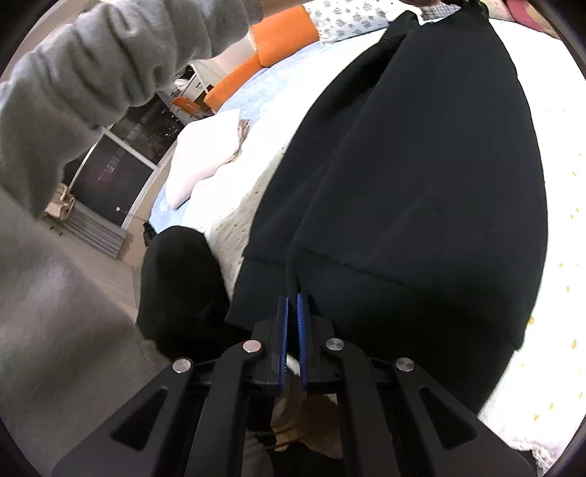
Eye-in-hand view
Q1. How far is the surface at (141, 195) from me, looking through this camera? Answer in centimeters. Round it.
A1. 222

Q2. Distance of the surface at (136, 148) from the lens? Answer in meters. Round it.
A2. 2.08

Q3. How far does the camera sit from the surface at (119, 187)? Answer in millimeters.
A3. 2032

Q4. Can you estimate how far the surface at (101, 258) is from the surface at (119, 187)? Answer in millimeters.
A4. 867

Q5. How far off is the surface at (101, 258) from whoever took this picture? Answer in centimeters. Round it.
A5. 181

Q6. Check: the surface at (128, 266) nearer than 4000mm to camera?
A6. Yes

